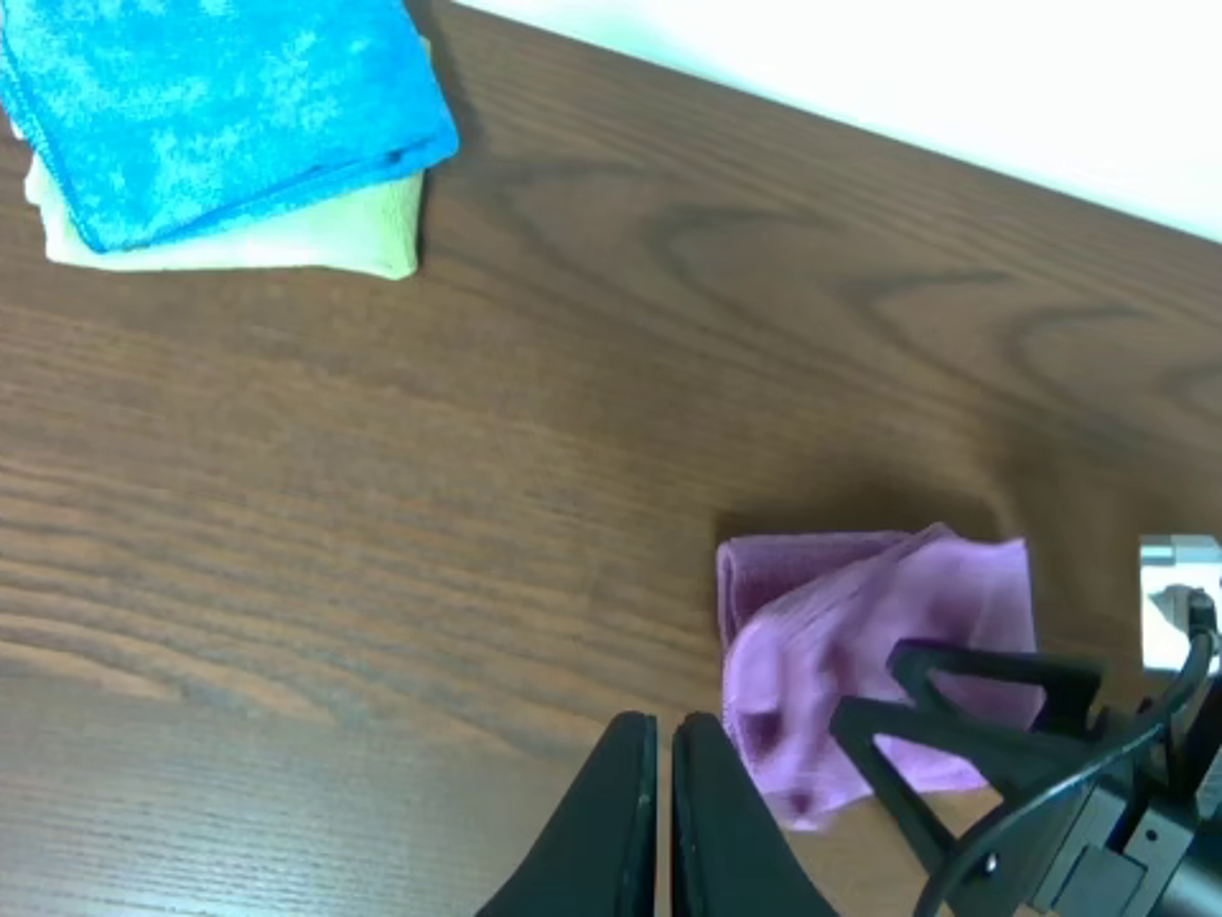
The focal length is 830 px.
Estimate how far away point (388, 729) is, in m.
0.335
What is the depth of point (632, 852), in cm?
6.5
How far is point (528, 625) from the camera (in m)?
0.358
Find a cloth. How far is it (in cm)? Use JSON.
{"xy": [210, 113], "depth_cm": 32.4}
